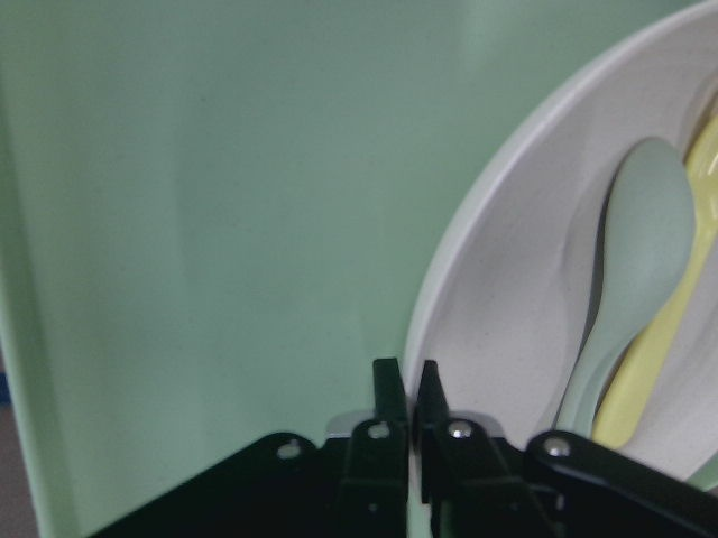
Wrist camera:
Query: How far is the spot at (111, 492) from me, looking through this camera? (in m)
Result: 0.09 m
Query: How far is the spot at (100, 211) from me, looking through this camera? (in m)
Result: 0.13 m
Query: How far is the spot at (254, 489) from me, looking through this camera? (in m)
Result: 0.09 m
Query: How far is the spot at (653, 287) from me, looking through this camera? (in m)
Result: 0.17 m
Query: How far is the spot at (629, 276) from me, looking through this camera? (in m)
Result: 0.18 m
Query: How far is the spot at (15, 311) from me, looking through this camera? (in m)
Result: 0.13 m
